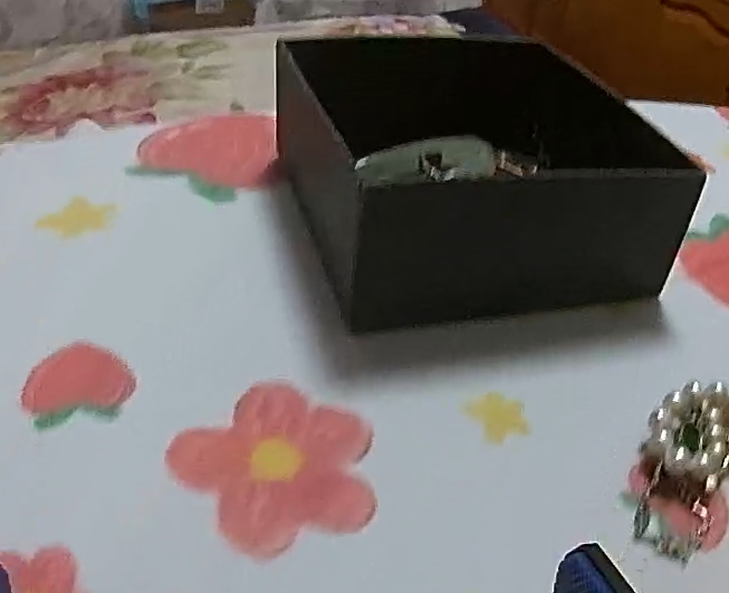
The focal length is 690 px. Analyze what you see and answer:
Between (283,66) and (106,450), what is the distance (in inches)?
6.58

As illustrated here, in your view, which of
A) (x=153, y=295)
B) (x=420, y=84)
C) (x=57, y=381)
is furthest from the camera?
(x=420, y=84)

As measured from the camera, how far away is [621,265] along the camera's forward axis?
0.23 metres

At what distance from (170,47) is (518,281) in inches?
46.10

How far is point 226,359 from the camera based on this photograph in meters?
0.21

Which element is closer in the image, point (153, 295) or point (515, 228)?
point (515, 228)

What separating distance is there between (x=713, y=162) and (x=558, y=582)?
333 millimetres

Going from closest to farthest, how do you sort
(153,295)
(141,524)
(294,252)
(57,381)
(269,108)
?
1. (141,524)
2. (57,381)
3. (153,295)
4. (294,252)
5. (269,108)

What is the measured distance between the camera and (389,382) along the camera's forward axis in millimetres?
206

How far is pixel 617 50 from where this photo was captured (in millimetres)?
1697

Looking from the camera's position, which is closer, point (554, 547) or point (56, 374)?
point (554, 547)

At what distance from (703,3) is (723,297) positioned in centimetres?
147.9

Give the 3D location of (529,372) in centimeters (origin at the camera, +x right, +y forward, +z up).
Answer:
(5.3, 21.5, -2.4)

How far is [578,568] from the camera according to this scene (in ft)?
0.34

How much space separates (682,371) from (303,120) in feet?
0.53

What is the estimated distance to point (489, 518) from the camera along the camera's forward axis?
0.562 ft

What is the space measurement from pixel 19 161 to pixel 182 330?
15.4 cm

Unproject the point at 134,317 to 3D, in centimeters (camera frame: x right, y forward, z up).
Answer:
(-7.6, 21.9, -0.6)

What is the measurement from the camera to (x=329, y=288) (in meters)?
0.24

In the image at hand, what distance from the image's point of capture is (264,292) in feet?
0.77

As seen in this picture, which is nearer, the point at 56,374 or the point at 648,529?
the point at 648,529

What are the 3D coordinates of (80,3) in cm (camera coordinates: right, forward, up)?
(-81.3, 179.4, 89.4)

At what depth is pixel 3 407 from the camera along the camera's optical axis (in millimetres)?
184
